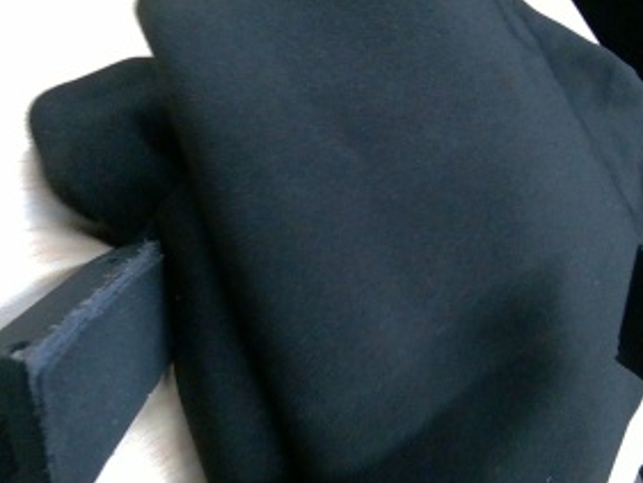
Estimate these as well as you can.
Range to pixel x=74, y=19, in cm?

12.2cm.

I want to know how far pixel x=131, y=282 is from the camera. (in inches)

2.8in.

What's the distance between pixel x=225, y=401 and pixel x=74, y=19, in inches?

3.8in.

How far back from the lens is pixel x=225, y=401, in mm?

92mm.

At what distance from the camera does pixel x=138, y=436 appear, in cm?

9.1cm.

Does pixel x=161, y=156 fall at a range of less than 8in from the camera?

Yes.

